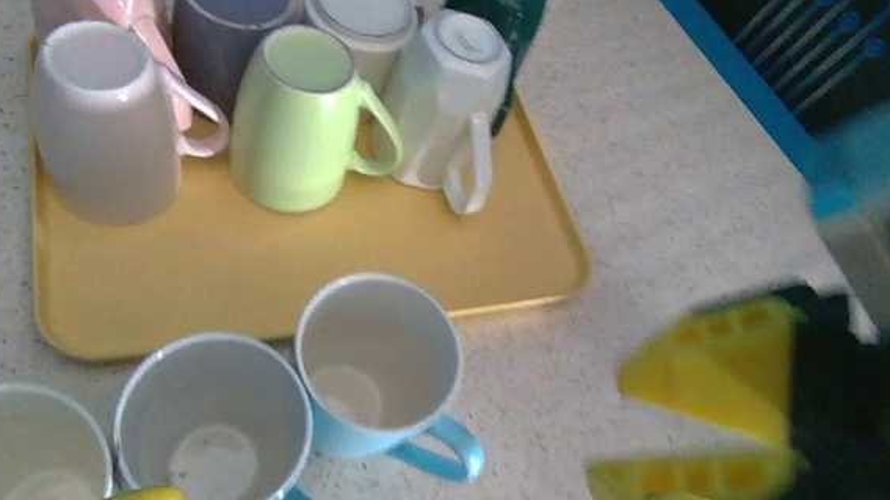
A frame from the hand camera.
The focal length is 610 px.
Operator: With x increasing to the right across the image, is the x-coordinate of the lime-green mug at (301,96) greater than that of the white mug at (110,138)?
Robot: Yes
Operator: Which way should I push the white mug at (110,138) to get it farther from the lime-green mug at (301,96): left or right, from the camera's view?
Robot: Left
Operator: Which side of the yellow tray at (221,264) would you tap to send it away from the middle of the picture, right or left?
Robot: Right
